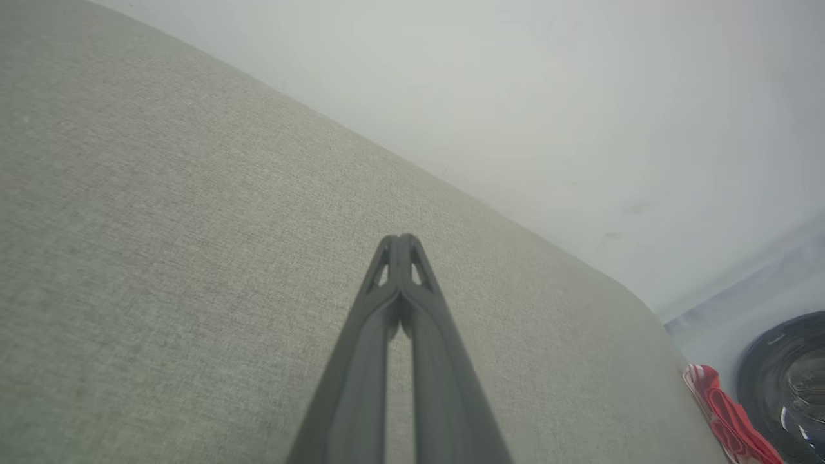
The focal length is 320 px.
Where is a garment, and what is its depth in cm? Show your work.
Position in the image: (724, 412)
Edges: (712, 432), (743, 408)
Span in the image = √((743 - 712)² + (432 - 408)²) = 39 px
True span ≈ 5.0 cm
Depth = focal length × true span / span in the image = 320 × 5.0 / 39 = 41.0 cm
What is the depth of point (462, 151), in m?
0.67
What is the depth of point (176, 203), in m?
0.20
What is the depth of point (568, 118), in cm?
62.7
